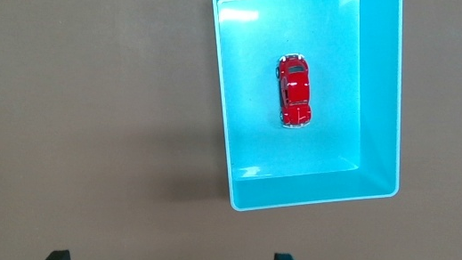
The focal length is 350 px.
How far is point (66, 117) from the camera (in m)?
0.571
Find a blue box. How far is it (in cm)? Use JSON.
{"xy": [329, 12], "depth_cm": 53.4}
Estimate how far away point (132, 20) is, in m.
0.538
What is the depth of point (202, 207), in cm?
60.1
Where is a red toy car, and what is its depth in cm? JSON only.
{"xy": [294, 84], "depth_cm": 52.0}
